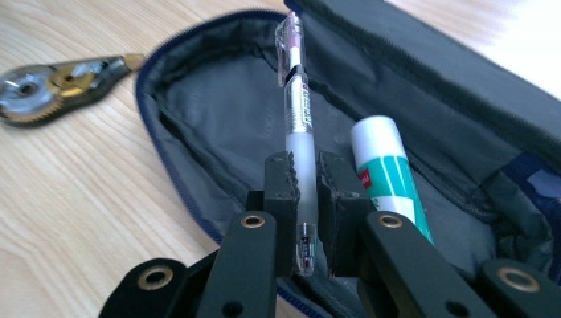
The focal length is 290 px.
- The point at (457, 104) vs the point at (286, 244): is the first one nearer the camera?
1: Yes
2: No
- 2
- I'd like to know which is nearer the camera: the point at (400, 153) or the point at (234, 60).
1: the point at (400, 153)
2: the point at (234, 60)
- 1
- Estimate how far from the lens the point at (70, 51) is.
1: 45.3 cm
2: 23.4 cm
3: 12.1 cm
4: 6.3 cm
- 2
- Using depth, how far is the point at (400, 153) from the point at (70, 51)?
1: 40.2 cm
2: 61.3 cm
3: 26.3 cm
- 3
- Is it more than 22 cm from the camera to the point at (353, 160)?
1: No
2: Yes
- 1
